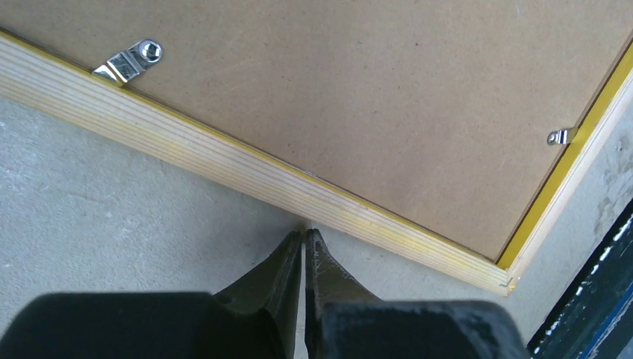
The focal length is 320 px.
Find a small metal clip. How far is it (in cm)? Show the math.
Pixel: (131, 63)
Endpoints: (105, 78), (159, 44)
Size in pixels = √((159 − 105)² + (78 − 44)²) = 64 px
Real size ≈ 2.1 cm
Distance = focal length × real size / size in pixels = 320 × 2.1 / 64 = 10.5 cm
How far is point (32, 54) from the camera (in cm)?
9.4
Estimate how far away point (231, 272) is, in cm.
14.5
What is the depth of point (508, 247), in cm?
19.8
